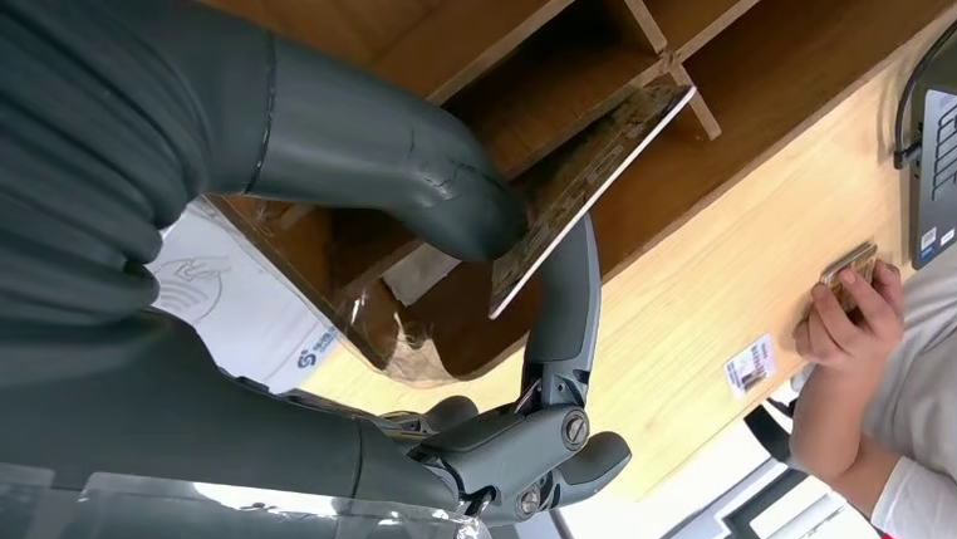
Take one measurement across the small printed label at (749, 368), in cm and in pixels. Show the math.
True size ≈ 5.4 cm
Edge pixels: (729, 383), (773, 351)
Size in pixels = √((773 - 729)² + (383 - 351)²) = 54 px
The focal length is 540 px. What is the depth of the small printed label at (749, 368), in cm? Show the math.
Distance from the camera = focal length × true size / size in pixels = 540 × 5.4 / 54 = 54.0 cm
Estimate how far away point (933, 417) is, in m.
0.699
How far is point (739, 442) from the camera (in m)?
2.863
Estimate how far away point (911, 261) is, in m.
0.541
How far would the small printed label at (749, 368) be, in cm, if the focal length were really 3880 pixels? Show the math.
Distance from the camera = focal length × true size / size in pixels = 3880 × 5.4 / 54 = 388.0 cm
